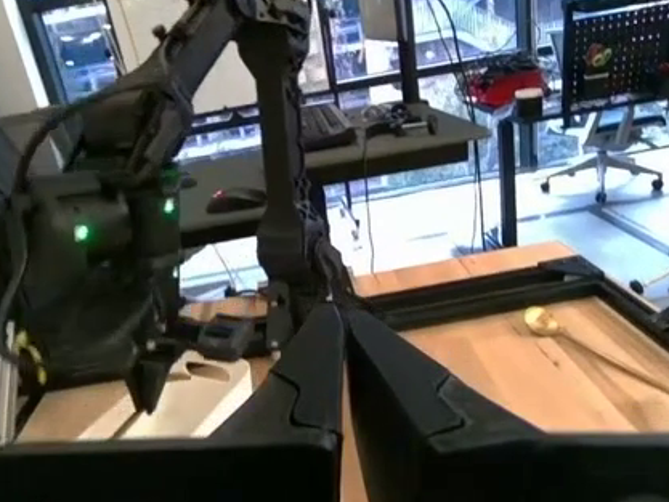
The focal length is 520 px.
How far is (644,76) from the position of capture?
210.9cm

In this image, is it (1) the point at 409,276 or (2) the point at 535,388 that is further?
(1) the point at 409,276

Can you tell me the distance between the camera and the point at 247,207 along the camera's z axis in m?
1.048

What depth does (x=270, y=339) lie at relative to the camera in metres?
0.659

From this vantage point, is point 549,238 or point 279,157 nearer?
point 279,157

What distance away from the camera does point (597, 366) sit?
56.3cm

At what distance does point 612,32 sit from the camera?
2.005 m

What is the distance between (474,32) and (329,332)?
3.796 m

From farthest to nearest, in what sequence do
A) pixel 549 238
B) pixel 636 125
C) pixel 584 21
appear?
1. pixel 636 125
2. pixel 549 238
3. pixel 584 21

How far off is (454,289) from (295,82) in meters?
0.353

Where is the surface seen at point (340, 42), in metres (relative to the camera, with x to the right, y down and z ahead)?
(0.036, -1.306, 3.229)

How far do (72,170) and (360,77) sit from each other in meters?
3.156

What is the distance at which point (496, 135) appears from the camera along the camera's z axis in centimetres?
251.0

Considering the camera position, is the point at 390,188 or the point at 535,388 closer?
the point at 535,388

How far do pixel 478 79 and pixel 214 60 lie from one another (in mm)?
2367

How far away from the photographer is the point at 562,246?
0.808 metres

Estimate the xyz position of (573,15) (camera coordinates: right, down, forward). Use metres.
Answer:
(0.887, -0.879, 1.959)

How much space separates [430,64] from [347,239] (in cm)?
129.4

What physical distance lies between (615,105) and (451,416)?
2.450 m

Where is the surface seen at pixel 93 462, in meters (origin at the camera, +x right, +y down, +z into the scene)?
(-0.016, 0.014, 0.034)

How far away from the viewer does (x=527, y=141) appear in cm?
369.1

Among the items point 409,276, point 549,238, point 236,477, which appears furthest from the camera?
point 549,238

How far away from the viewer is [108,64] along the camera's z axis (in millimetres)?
3133
